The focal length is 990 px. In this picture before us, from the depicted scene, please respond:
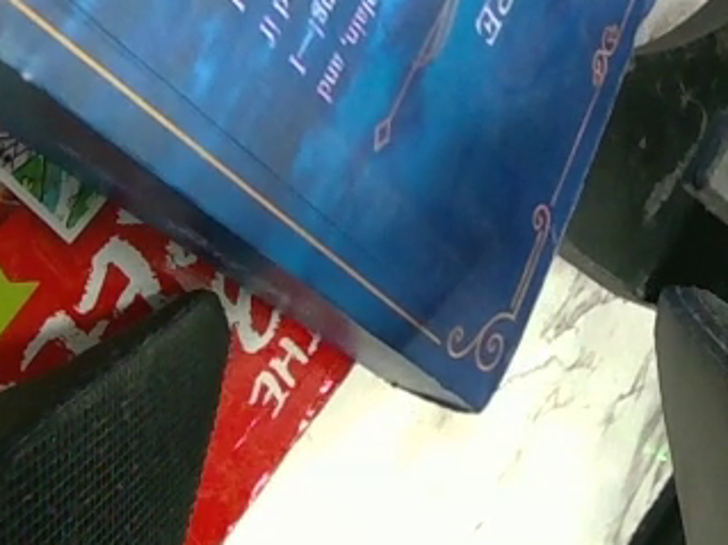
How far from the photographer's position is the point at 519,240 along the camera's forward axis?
170 mm

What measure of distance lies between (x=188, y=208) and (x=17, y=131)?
0.85 inches

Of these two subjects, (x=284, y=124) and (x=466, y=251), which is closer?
(x=284, y=124)

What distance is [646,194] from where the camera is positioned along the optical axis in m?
0.23

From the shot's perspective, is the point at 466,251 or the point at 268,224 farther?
the point at 466,251

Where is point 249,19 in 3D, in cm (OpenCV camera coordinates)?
(-1.3, -2.9, 11.3)

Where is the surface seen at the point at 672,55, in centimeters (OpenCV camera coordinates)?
(7.3, -5.2, 22.5)

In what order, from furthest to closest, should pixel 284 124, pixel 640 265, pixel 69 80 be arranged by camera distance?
pixel 640 265 → pixel 284 124 → pixel 69 80

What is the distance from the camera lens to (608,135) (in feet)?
0.73

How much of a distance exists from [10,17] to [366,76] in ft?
0.16

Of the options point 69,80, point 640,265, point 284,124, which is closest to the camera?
point 69,80

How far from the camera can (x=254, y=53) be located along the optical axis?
11.5cm

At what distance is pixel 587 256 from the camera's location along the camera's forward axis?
22.7 cm

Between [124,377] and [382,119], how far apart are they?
48mm

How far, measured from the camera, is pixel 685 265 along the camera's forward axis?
0.23 metres

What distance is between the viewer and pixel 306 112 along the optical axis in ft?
0.41

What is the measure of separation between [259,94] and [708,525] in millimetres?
73

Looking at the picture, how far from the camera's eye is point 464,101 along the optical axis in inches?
5.82

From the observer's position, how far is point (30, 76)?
0.319 ft

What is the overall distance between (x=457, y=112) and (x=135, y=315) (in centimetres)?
5.5

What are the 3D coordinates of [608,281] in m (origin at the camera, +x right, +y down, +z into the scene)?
(0.060, 0.002, 0.236)

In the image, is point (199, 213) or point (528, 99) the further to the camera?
point (528, 99)
